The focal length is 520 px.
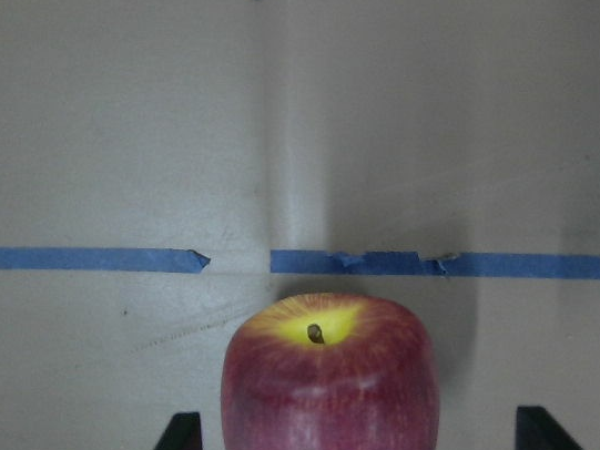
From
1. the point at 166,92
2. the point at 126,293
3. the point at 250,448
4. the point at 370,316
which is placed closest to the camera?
the point at 250,448

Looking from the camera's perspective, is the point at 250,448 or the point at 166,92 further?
the point at 166,92

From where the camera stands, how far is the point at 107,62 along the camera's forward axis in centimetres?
19.8

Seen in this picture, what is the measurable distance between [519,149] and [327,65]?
7.6 cm

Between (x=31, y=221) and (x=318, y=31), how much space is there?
140 millimetres

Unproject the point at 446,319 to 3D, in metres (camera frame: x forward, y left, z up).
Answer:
(0.203, -0.058, -0.038)

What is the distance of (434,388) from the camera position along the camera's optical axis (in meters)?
0.167

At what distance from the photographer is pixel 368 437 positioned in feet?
0.480

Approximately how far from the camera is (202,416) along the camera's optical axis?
0.747 ft

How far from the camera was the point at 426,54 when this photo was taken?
18.1 cm

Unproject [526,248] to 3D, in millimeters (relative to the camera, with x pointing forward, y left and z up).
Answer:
(192, -86, -9)

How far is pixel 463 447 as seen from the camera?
215mm

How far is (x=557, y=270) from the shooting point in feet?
0.631

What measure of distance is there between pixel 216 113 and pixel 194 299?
7.7 centimetres

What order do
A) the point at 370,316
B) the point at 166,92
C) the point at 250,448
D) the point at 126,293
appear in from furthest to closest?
the point at 126,293 > the point at 166,92 > the point at 370,316 > the point at 250,448

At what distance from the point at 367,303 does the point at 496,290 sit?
0.175ft

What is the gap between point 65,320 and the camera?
22.6 cm

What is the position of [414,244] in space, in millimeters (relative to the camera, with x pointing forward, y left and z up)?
(197, -44, -8)

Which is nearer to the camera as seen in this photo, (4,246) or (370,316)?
(370,316)

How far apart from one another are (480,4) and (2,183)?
0.197 meters

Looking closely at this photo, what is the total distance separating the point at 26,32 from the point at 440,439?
23.3 cm

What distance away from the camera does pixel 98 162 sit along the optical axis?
0.680ft
